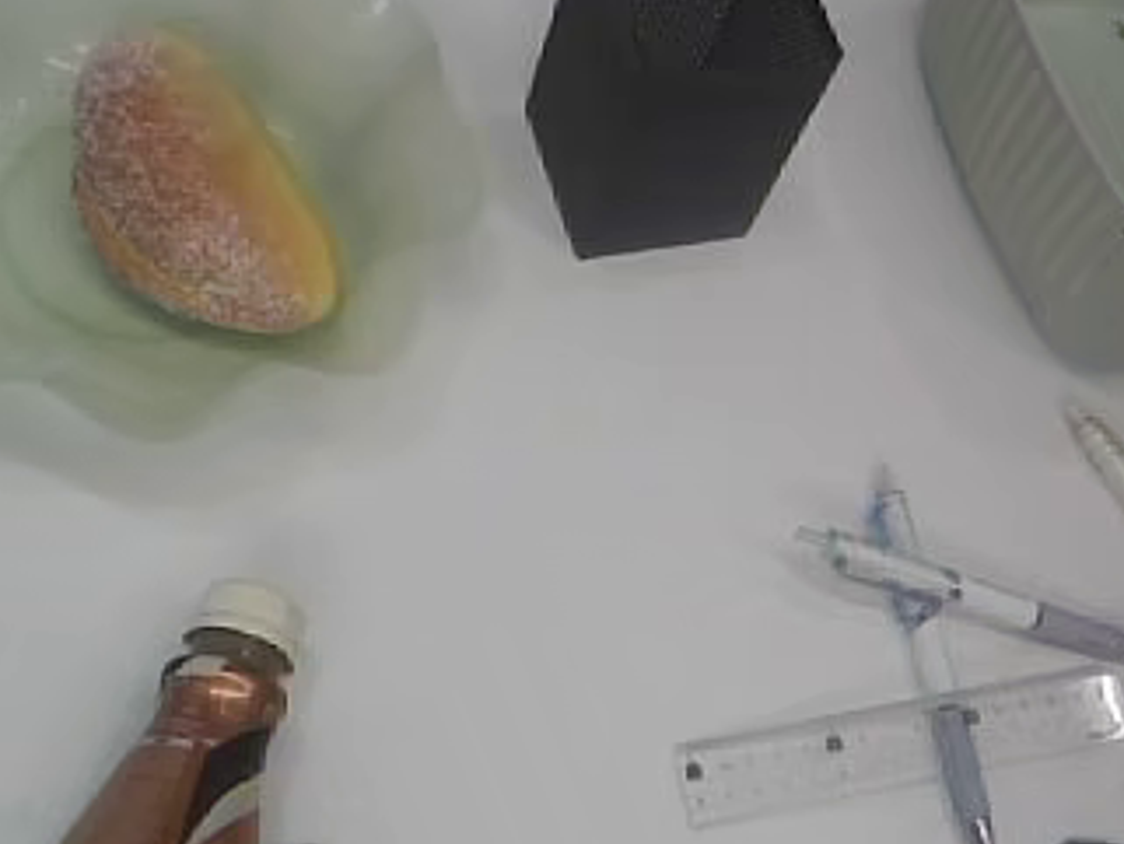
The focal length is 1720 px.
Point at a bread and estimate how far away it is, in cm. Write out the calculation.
Position in the image: (194, 208)
Endpoints: (90, 58), (280, 330)
Size in the image = √((280 − 90)² + (330 − 58)²) = 332 px
Physical size ≈ 10.7 cm
Distance from the camera = focal length × physical size ÷ size in the image = 1720 × 10.7 ÷ 332 = 55.4 cm
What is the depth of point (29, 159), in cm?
59.6
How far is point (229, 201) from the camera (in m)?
0.543
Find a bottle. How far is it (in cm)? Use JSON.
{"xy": [162, 838], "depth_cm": 46.5}
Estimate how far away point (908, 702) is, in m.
0.601
